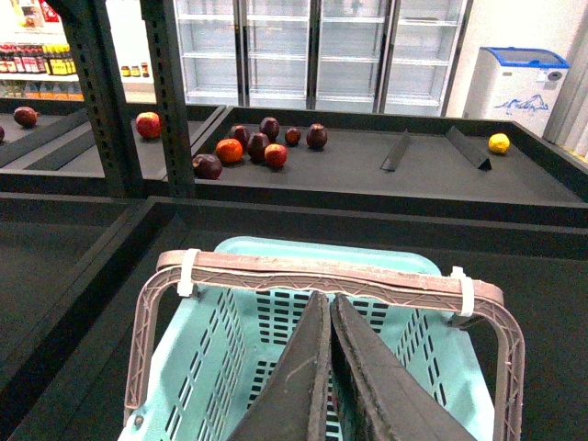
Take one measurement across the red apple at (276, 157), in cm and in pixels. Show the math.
Physical span ≈ 7.4 cm
Opposite edges: (276, 144), (276, 167)
Span in pixels = 167 − 144 = 23 px
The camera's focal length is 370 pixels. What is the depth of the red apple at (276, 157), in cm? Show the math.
Distance = focal length × physical span / span in pixels = 370 × 7.4 / 23 = 119.0 cm
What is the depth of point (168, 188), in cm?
92.7
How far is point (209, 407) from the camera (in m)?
0.397
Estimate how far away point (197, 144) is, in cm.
115.5
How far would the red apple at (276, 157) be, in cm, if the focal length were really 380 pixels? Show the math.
Distance = focal length × physical span / span in pixels = 380 × 7.4 / 23 = 122.3 cm
